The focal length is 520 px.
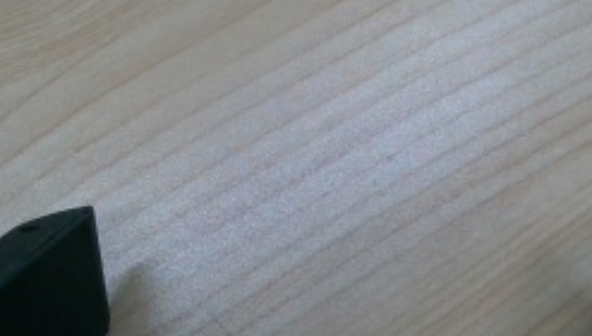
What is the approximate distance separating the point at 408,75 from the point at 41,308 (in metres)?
0.088

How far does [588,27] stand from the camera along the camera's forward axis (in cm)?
12.6

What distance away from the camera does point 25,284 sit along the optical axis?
0.067 m

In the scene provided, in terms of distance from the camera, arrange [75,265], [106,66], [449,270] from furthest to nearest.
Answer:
[106,66]
[449,270]
[75,265]

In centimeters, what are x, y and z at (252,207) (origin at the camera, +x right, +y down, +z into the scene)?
(-0.9, 0.8, 10.6)

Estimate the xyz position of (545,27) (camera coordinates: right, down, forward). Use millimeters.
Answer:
(60, -34, 126)

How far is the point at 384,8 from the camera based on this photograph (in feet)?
0.423

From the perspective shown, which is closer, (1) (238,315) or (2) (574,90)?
(1) (238,315)

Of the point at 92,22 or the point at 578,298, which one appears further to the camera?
the point at 92,22

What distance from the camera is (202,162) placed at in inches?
4.34

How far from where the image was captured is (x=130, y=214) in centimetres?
10.5

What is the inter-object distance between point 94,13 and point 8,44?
0.069 ft

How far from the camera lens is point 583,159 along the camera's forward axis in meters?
0.110

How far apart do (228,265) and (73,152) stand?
4.2 cm

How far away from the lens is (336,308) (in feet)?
0.316

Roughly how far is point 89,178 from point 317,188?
0.047 meters

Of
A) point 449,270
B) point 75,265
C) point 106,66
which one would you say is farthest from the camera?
point 106,66

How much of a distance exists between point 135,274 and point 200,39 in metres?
0.057

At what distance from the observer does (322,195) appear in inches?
4.20

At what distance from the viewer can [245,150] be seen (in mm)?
111

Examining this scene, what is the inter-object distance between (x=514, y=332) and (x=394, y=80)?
59 mm

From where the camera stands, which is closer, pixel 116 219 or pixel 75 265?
pixel 75 265

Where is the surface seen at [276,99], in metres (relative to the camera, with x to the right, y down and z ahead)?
(-0.004, -0.015, 0.117)
